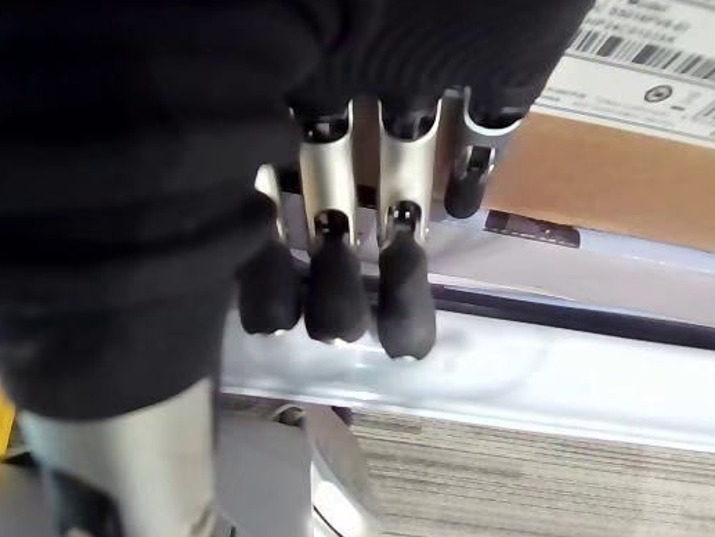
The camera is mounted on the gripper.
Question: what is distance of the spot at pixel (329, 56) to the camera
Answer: Around 7.3 centimetres.

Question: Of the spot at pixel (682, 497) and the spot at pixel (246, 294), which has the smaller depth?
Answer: I'd say the spot at pixel (246, 294).

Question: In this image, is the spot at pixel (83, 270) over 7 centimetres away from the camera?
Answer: No.

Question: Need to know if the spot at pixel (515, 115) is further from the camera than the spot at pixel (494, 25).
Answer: Yes.

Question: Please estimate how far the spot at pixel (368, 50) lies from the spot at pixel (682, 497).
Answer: It comes to 82.2 centimetres.

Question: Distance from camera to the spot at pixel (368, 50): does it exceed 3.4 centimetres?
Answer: Yes.

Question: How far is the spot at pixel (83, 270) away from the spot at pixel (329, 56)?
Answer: About 5.1 centimetres apart.

